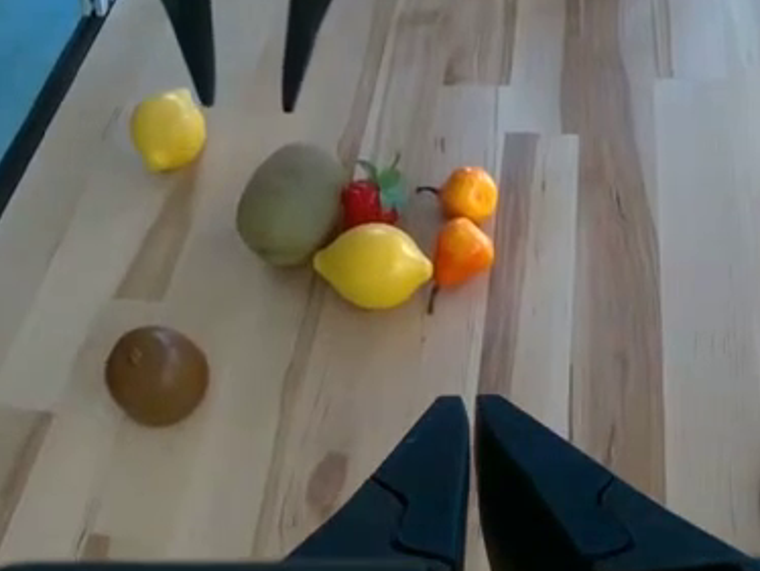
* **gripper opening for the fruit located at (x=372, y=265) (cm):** 4.5
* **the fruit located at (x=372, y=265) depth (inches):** 12.8
